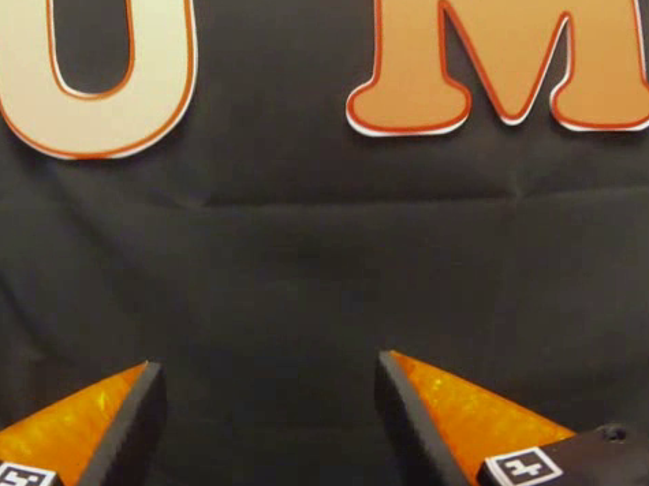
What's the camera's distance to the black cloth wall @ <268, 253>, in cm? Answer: 42.0cm.
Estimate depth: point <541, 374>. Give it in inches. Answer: 19.5in.
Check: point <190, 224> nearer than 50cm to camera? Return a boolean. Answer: True
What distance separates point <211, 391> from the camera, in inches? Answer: 19.8in.
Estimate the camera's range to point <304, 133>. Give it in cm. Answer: 37.1cm.
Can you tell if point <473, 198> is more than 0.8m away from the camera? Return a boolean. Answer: False
